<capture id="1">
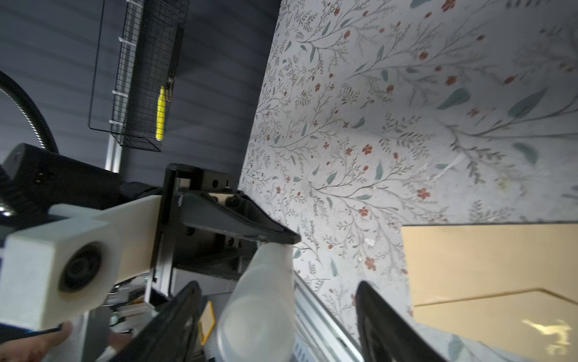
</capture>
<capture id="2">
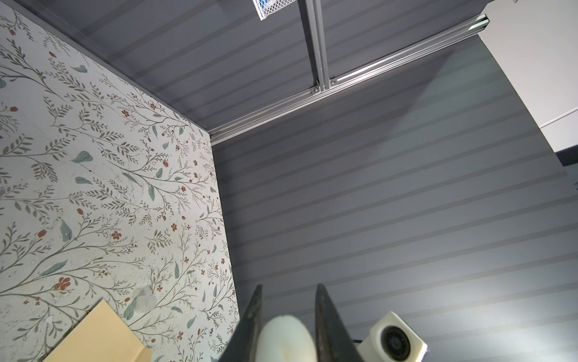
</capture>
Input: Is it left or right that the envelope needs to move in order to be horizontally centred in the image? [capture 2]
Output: right
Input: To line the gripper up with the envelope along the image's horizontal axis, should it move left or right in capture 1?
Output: right
